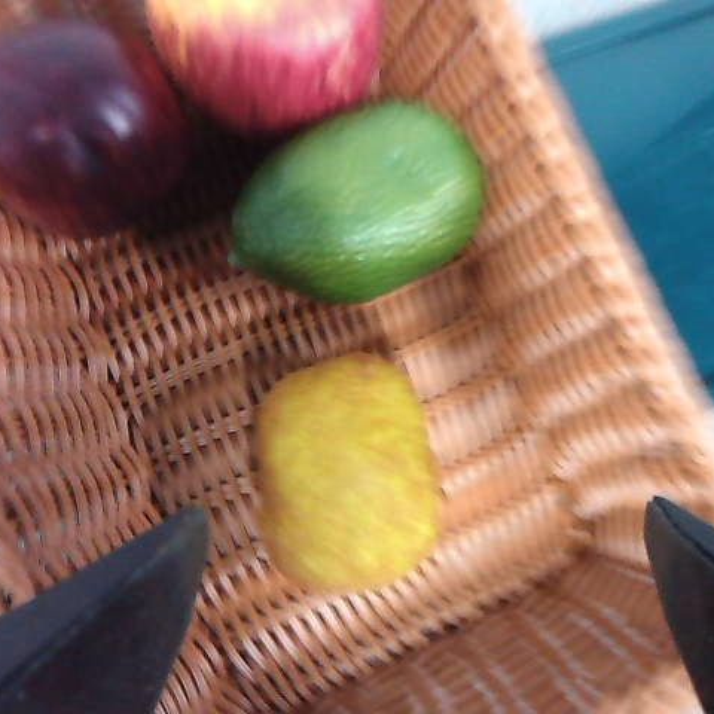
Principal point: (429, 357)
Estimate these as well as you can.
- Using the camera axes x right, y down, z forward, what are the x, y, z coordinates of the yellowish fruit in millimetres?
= (-22, 31, 188)
